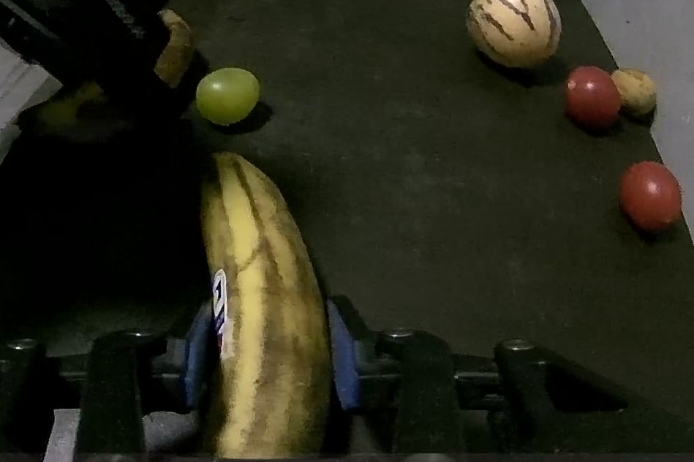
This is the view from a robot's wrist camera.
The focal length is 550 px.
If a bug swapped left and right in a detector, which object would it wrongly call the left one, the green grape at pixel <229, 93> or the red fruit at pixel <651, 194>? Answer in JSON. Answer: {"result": "the red fruit"}
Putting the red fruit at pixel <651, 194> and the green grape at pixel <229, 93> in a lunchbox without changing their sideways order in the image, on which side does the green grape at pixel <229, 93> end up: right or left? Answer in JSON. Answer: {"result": "left"}
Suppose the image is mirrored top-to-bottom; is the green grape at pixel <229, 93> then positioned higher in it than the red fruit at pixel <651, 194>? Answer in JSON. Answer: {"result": "no"}
